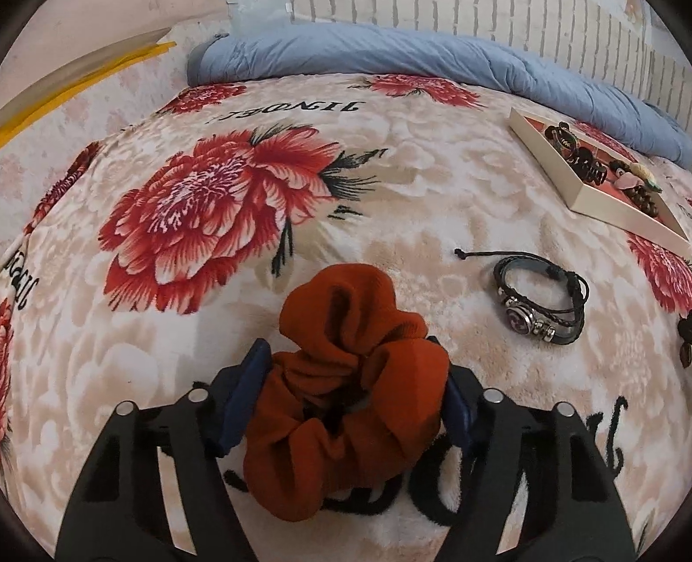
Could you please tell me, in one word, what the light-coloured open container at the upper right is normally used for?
Storage
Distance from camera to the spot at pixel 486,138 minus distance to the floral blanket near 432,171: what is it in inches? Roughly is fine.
Compared with the floral blanket near 432,171, the spot at pixel 486,138 is farther from the lens by 2 in.
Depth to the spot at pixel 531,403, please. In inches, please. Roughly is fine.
The depth of the spot at pixel 531,403 is 4 in.
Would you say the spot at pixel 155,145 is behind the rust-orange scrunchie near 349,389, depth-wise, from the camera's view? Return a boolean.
true
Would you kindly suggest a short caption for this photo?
Scrunchie between gripper jaws on floral bedding
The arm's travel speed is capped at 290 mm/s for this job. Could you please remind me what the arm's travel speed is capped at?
290 mm/s
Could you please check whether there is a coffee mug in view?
No, there isn't.
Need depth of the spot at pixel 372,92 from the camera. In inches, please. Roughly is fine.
By my estimate, the spot at pixel 372,92 is 16 in from the camera.
